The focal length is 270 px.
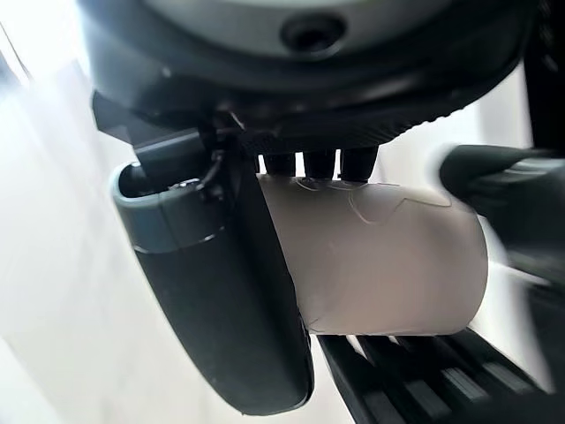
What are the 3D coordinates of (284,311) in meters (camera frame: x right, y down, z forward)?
(0.001, 0.025, 0.074)

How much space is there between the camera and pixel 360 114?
0.058 meters

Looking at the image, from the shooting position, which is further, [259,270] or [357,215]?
[357,215]

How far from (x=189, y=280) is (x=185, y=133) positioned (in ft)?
0.109

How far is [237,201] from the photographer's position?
61mm

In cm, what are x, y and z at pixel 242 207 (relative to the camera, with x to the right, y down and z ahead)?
(-0.9, -0.3, 6.3)

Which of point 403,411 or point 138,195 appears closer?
point 138,195

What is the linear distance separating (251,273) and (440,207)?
0.077 m

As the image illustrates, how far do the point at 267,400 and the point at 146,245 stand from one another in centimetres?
5.9

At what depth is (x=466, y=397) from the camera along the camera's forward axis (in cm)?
9.2

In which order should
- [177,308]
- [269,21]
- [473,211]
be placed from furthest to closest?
[473,211]
[177,308]
[269,21]

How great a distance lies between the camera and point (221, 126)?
0.192ft

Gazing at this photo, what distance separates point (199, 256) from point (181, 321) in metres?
0.020

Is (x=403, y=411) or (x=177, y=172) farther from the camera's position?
(x=403, y=411)

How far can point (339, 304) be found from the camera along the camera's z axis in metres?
0.094

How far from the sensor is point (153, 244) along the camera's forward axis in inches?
2.37

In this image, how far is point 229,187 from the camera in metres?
0.060

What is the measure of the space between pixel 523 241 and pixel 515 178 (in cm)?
1.7

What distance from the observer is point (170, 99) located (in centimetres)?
5.2

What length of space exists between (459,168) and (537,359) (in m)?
0.059

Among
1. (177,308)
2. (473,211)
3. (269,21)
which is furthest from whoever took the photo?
(473,211)

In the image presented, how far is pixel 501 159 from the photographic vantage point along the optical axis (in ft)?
0.253

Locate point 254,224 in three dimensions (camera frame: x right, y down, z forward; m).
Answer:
(-0.007, 0.001, 0.066)
